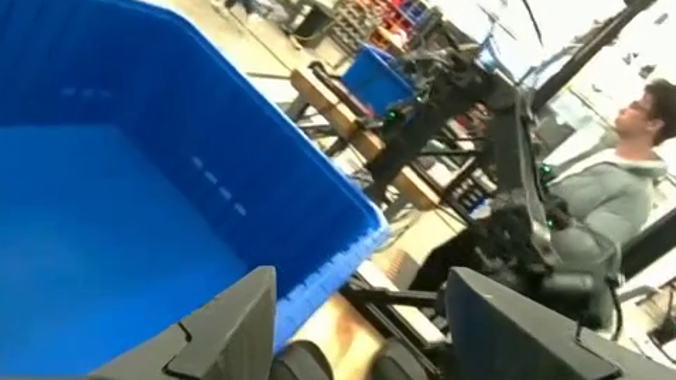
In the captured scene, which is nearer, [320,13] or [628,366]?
[628,366]

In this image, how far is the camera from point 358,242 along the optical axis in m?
0.524

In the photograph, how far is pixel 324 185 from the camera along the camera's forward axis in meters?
0.609

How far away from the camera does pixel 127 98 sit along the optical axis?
26.60 inches

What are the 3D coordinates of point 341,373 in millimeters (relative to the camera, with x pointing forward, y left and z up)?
(653, -5, -267)

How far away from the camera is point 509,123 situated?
0.665 meters

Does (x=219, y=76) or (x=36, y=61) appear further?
(x=219, y=76)

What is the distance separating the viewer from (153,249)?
574 millimetres

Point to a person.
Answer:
[610,195]

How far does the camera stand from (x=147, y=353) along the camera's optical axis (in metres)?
0.064

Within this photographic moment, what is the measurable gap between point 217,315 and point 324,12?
5.954m

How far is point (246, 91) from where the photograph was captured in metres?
0.621

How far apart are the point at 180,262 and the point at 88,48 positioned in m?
0.289

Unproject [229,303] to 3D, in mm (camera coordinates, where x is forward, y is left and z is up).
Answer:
(83, 20, -21)

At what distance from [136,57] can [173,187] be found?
0.190 metres

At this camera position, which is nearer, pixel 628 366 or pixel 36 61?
pixel 628 366

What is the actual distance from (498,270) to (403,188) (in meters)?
1.196

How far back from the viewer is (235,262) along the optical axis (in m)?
0.663
